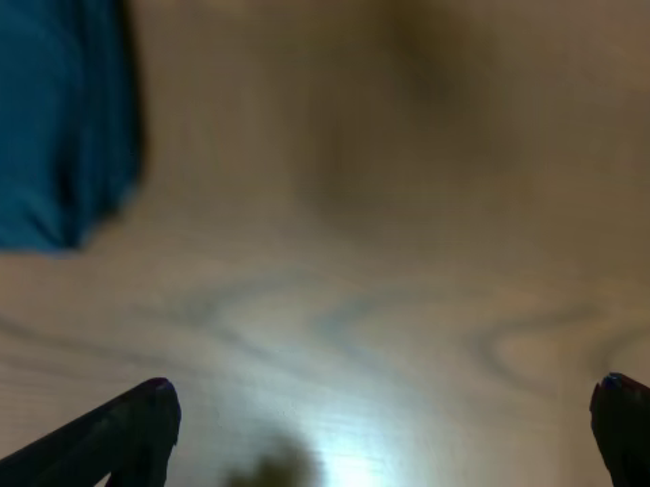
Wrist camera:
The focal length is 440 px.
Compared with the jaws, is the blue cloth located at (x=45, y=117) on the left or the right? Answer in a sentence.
The blue cloth located at (x=45, y=117) lies to the gripper's left.
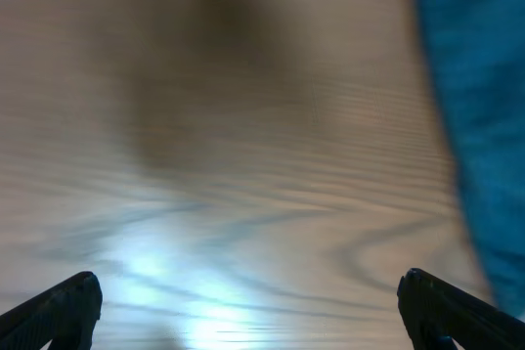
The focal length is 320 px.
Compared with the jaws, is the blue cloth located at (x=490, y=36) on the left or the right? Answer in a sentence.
The blue cloth located at (x=490, y=36) lies to the gripper's right.
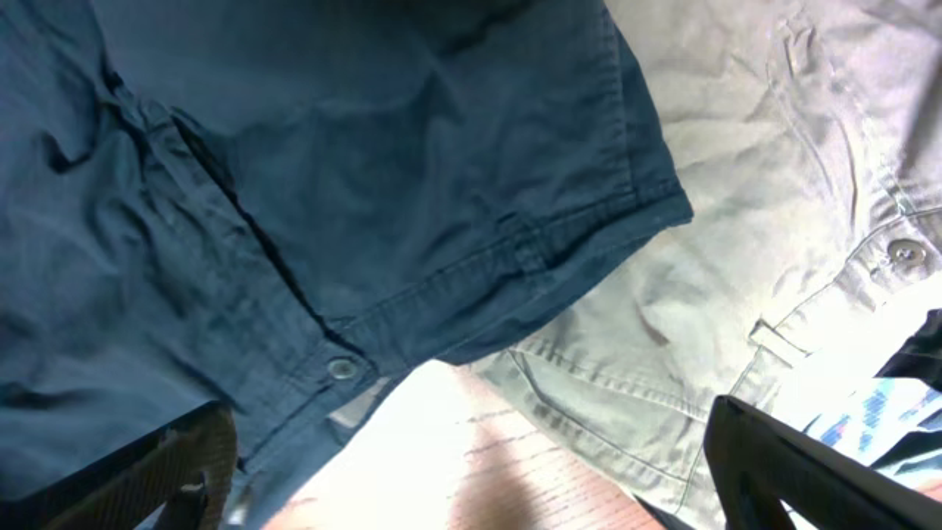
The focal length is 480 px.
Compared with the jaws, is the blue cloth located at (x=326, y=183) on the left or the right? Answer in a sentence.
The blue cloth located at (x=326, y=183) lies to the gripper's left.
